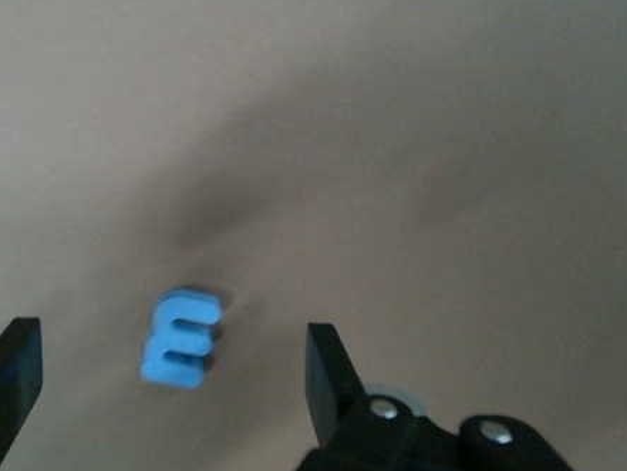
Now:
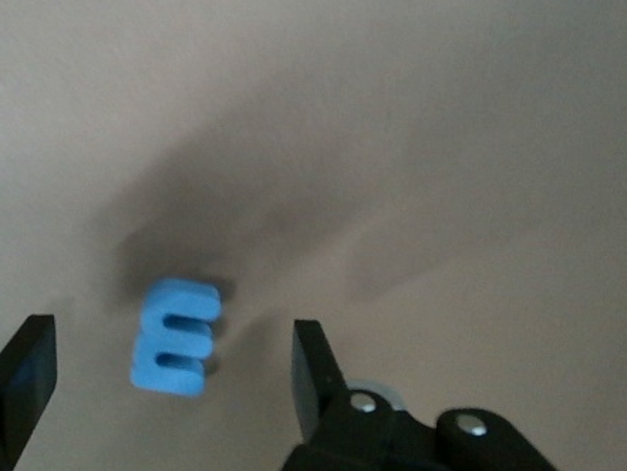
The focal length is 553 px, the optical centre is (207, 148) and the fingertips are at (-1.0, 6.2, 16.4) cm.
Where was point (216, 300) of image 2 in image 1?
[216, 306]
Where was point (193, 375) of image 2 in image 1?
[197, 370]
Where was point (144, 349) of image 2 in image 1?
[148, 347]
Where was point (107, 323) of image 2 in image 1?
[108, 322]
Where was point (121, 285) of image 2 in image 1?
[123, 289]
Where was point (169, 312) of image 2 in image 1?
[174, 315]
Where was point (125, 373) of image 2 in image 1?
[128, 368]
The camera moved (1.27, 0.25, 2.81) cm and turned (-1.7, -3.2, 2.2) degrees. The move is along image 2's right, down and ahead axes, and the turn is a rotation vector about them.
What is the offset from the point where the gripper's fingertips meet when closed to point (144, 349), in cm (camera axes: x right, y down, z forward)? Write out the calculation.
Same point in image 1: (148, 347)
Lens distortion: small
Without the rotation = (148, 347) rotated by (1.7, 3.2, -2.2) degrees = (187, 329)
Shift in x = 187 - 144 = 43 px
Pixels from centre = 187 - 207 = -20 px
Depth = (focal length · move right - pixels from centre · move ahead) / shift = (553 · 1.27 - (-20) · 2.81) / 43 = (702.31 - (-56.2)) / 43 = 758.51 / 43 = 17.6 cm
Right of the camera = (x - centre x) · depth / focal length = (144 - 207) · 17.6 / 553 = -2.0 cm
Down from the camera = (y - centre y) · depth / focal length = (349 - 148) · 17.6 / 553 = 6.4 cm
Offset = (right, down, depth) - fingertips = (-2.0, 6.4, 17.6) - (-1.0, 6.2, 16.4) = (-1.0, 0.2, 1.2) cm
Between the fingers? maybe
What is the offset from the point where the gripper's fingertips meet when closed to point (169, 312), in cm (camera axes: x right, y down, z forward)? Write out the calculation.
Same point in image 1: (174, 315)
Lens distortion: small
Without the rotation = (174, 315) rotated by (1.7, 3.2, -2.2) degrees = (211, 298)
Shift in x = 211 - 169 = 42 px
Pixels from centre = 211 - 207 = 4 px
Depth = (focal length · move right - pixels from centre · move ahead) / shift = (553 · 1.27 - 4 · 2.81) / 42 = (702.31 - 11.24) / 42 = 691.07 / 42 = 16.5 cm
Right of the camera = (x - centre x) · depth / focal length = (169 - 207) · 16.5 / 553 = -1.1 cm
Down from the camera = (y - centre y) · depth / focal length = (312 - 148) · 16.5 / 553 = 4.9 cm
Offset = (right, down, depth) - fingertips = (-1.1, 4.9, 16.5) - (-1.0, 6.2, 16.4) = (-0.1, -1.3, 0.1) cm
Between the fingers? maybe
